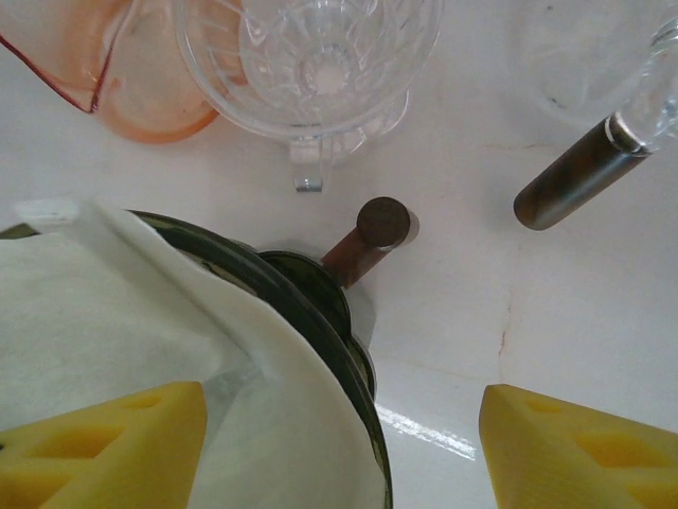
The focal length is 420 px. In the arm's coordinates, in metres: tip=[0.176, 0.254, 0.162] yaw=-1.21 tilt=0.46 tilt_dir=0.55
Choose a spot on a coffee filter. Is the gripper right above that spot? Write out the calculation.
Coffee filter: at (127, 318)
Where the gripper would land: (366, 308)
Gap right in the image ~ -0.050 m
Gap up in the image ~ 0.019 m, after correcting for the viewing angle (in raw pixels, the point is below the landing spot)
Image right, in the arm's axes = (cos(yaw), sin(yaw)) = (cos(-1.21), sin(-1.21)) = (0.353, -0.936)
Image up, in the arm's axes = (-sin(yaw), cos(yaw)) = (0.936, 0.353)
Move = gap right * image right + gap up * image up = -0.050 * (0.353, -0.936) + 0.019 * (0.936, 0.353) = (0.000, 0.054) m
Target = tip + move = (0.176, 0.254) + (0.000, 0.054) = (0.176, 0.308) m
Length of the move = sqrt(0.000**2 + 0.054**2) = 0.054 m
Lined up (within 0.02 m)? 0.054 >= 0.02, so no
